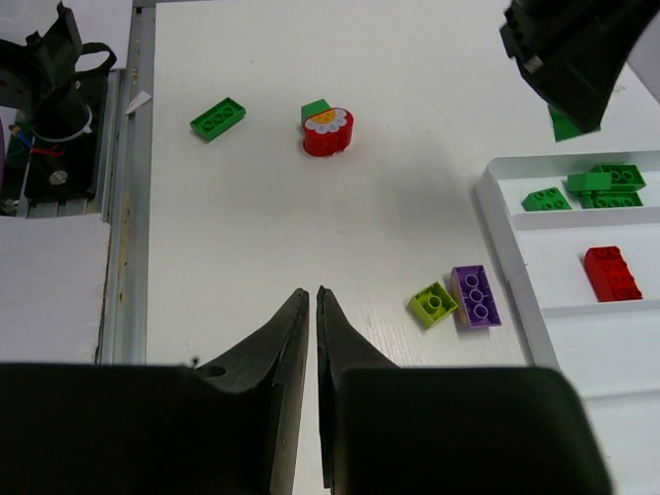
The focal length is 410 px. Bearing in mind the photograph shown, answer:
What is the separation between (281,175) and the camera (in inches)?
18.63

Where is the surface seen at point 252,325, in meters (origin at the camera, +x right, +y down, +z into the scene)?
(-0.075, 0.068, 0.385)

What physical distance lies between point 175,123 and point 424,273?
1.163ft

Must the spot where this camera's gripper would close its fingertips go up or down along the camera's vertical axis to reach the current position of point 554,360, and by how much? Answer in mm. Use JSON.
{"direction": "down", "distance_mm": 77}

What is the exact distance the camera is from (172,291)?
39.7cm

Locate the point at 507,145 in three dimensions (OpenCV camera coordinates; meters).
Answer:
(0.229, -0.139, 0.517)

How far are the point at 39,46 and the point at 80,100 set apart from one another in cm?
9.9

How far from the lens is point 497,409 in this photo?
0.03 m

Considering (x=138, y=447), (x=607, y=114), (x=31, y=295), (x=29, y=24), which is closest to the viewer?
(x=138, y=447)

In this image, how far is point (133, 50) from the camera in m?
0.57

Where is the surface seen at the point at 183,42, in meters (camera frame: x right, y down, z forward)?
(-0.213, -0.305, 0.580)

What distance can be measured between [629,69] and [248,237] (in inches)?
24.75

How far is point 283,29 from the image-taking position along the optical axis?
0.61 m

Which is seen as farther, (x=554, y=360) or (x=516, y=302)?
(x=516, y=302)

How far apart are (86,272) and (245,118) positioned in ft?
0.86

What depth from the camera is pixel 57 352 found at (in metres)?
0.36

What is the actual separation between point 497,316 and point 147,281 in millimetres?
342

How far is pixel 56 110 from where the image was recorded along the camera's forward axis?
429 mm

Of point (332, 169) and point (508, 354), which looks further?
point (332, 169)

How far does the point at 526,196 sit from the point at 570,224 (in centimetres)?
5.8

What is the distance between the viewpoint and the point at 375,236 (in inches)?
17.35

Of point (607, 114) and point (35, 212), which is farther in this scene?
point (607, 114)

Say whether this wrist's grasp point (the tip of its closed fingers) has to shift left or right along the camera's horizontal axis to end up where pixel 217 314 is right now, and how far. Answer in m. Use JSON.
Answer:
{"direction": "left", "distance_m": 0.103}

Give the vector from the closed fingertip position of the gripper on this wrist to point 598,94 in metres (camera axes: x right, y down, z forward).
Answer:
(0.193, -0.128, 0.129)

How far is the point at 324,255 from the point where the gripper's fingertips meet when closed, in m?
0.28

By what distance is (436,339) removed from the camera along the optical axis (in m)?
0.39

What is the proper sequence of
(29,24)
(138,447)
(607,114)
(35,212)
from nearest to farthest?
(138,447) → (29,24) → (35,212) → (607,114)
